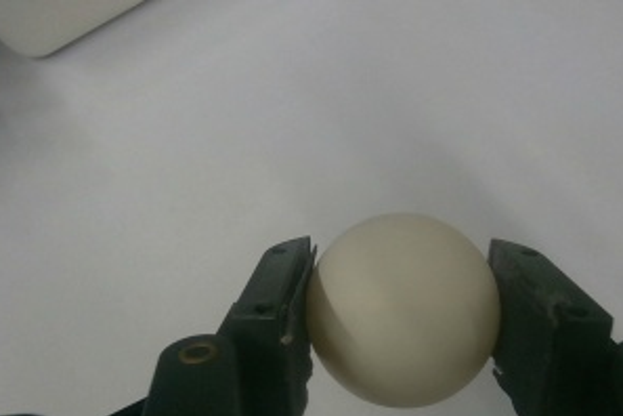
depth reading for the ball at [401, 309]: 8.4 centimeters
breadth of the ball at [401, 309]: 3.8 centimeters
